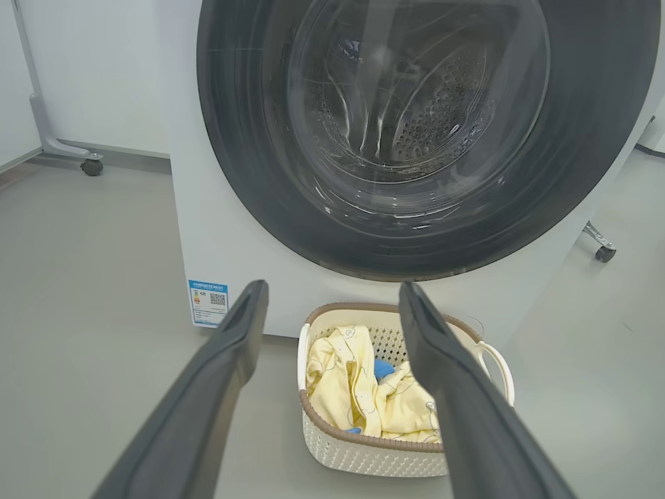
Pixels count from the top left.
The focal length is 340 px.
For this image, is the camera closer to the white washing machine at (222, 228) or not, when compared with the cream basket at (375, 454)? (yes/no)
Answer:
no
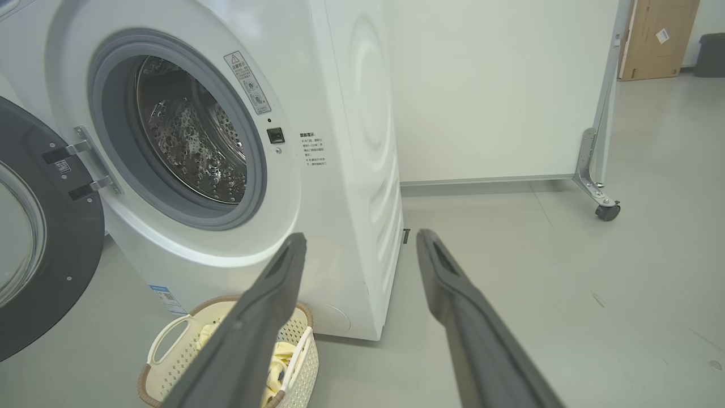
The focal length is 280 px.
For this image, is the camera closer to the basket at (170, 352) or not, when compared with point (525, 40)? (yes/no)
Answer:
yes
